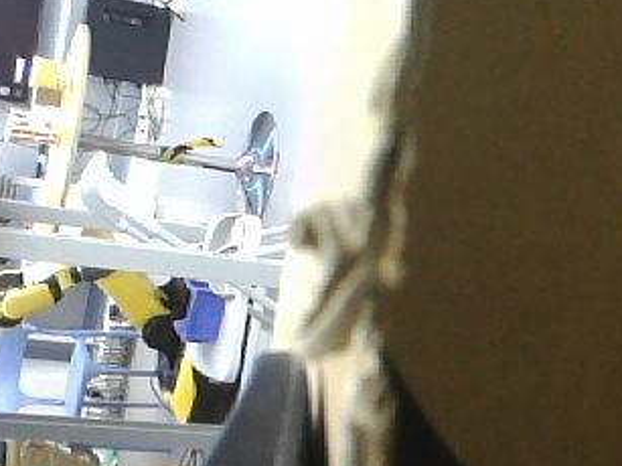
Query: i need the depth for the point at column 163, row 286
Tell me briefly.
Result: It's 3.56 m away.
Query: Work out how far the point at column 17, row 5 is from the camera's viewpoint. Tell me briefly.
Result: About 5.54 m from the camera.
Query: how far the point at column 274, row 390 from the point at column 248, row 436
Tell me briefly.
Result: ~0.01 m
